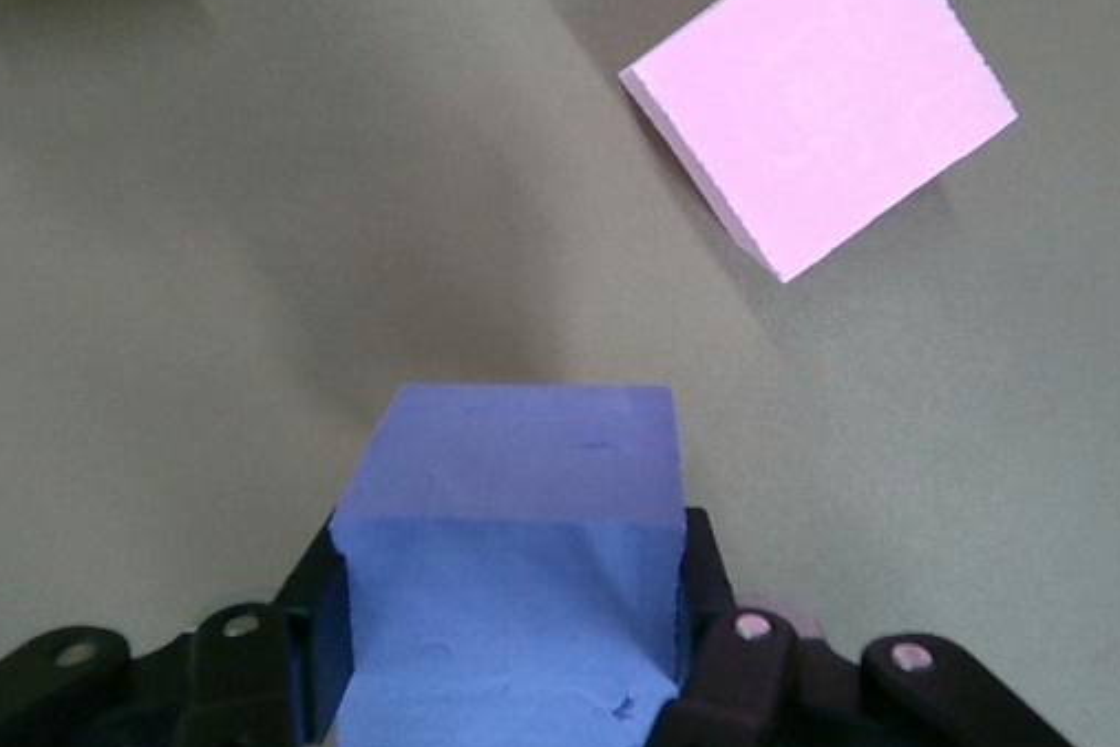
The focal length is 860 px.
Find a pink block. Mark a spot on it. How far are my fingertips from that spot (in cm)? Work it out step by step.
Where the fingertips would meet: at (518, 580), depth ~ 16.4 cm
Pink block: at (833, 82), depth ~ 18.5 cm
Ahead = object depth - fingertip depth = 18.5 - 16.4 = 2.1 cm
Right of the fingertips ~ 6.7 cm
Down from the fingertips ~ -10.0 cm
Total distance = sqrt(ahead**2 + right**2 + down**2) = sqrt(2.1**2 + 6.7**2 + (-10.0)**2) = 12.2 cm
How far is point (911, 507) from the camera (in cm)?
26.5
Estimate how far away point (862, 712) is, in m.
0.10
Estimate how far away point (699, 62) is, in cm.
18.5
